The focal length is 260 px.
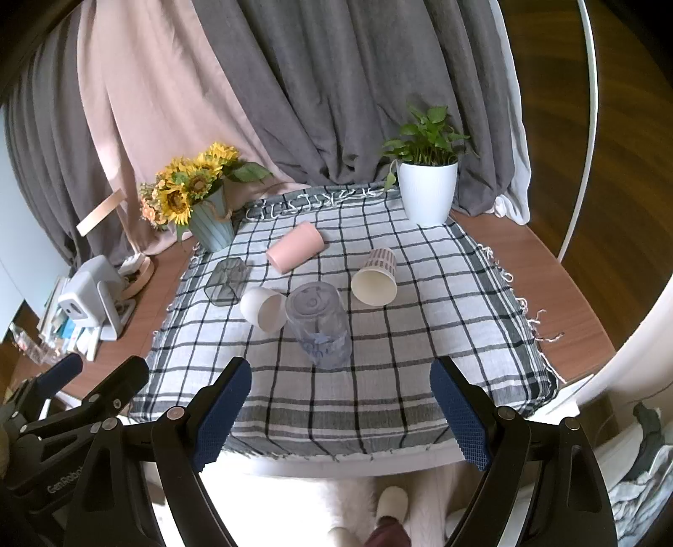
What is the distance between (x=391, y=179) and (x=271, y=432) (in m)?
0.51

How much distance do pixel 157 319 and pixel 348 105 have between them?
0.67 m

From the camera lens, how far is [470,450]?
0.07m

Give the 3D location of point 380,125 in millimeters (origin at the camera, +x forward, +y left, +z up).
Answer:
(577, -107, 430)

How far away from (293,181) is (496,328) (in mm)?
671

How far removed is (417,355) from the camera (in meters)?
0.35

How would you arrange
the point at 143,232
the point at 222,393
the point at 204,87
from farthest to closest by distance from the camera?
the point at 143,232, the point at 204,87, the point at 222,393

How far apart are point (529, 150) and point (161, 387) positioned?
0.93 metres

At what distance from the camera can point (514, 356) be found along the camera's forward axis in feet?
1.02

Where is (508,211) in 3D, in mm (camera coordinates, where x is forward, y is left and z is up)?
(550, -439, 201)

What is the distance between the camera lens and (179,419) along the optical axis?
67 millimetres

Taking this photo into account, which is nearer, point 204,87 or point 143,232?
point 204,87

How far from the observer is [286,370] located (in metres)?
0.37

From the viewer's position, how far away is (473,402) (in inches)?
3.01

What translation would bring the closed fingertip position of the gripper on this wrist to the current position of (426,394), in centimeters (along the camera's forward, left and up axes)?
(17.6, -11.2, -10.1)

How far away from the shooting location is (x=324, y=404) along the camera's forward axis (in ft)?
1.05

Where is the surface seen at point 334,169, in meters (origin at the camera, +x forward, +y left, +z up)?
(0.661, 0.015, 0.330)

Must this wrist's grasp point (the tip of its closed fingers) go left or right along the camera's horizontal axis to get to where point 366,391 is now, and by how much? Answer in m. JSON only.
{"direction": "right", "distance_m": 0.034}

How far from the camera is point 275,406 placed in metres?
0.33

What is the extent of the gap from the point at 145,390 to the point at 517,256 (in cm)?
80.0

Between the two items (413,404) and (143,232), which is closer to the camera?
(413,404)

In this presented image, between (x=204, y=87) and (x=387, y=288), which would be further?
(x=204, y=87)

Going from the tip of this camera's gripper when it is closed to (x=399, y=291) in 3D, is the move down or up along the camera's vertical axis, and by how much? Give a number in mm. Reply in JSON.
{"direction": "up", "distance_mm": 32}

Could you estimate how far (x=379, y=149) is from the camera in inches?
23.35

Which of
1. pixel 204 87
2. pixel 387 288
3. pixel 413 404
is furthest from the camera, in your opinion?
pixel 204 87

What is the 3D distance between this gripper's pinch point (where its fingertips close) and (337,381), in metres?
0.23

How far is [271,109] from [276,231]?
12.77 inches
